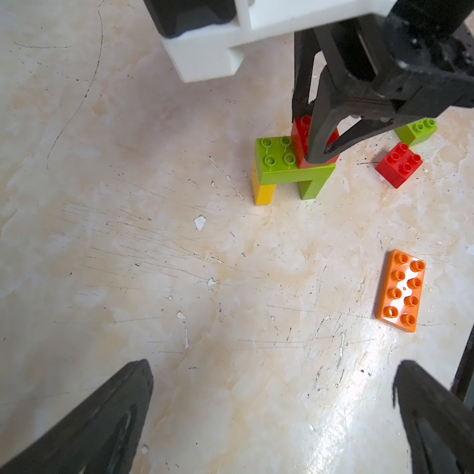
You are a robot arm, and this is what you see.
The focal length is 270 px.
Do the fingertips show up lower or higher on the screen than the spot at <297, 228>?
Lower
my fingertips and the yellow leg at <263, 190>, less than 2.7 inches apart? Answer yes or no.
No
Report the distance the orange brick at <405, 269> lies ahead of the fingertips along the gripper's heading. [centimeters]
14.1
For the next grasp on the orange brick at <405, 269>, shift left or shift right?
right
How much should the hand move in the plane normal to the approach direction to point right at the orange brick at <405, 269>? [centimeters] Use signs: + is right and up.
[12.9, -5.6]
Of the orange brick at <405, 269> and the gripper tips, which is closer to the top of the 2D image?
The orange brick at <405, 269>
